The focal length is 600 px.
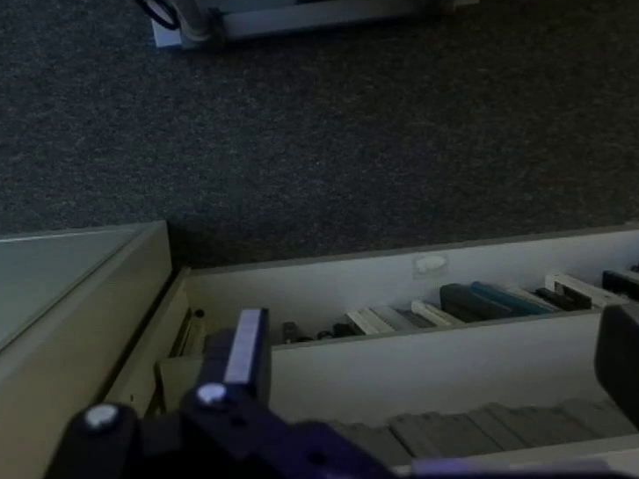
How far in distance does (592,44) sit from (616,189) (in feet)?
0.55

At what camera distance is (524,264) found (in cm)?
65.5

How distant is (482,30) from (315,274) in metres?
0.33

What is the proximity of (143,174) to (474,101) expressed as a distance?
376mm

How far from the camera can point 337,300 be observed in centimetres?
63.7

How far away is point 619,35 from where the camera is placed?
68.6 cm

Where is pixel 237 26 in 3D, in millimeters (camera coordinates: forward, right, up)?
(613, -82, 214)

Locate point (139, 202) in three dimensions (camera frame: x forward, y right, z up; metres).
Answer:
(0.666, -0.199, 0.040)

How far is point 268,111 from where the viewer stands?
2.175 ft

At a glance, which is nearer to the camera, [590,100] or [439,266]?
[439,266]

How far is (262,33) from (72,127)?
226mm

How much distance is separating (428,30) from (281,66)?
0.17m

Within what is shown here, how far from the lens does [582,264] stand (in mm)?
660

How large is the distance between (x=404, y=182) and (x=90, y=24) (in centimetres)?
37.6

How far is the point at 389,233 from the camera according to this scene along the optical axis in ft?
2.29

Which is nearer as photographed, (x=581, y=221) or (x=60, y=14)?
(x=60, y=14)

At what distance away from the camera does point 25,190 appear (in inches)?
25.70

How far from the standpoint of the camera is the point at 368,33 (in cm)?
66.0

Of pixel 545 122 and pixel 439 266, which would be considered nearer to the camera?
pixel 439 266

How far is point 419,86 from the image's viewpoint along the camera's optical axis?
2.211 feet

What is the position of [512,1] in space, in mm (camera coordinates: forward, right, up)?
(669, 212, 260)
